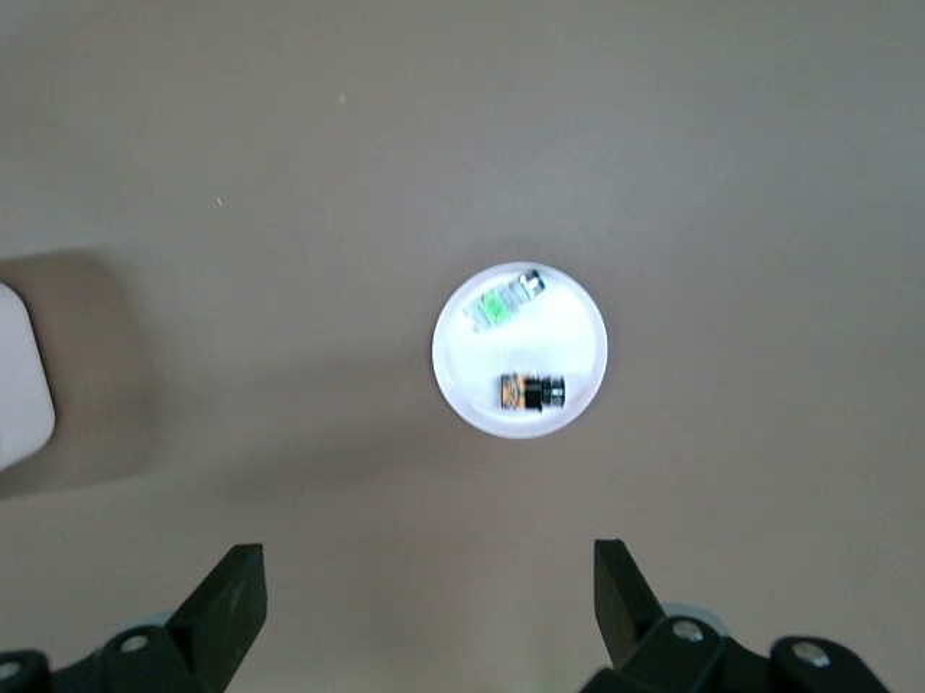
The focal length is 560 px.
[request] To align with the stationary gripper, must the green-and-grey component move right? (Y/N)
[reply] N
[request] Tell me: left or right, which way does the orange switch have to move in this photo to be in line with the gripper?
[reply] left
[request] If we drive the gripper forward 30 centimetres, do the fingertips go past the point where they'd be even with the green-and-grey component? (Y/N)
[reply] N
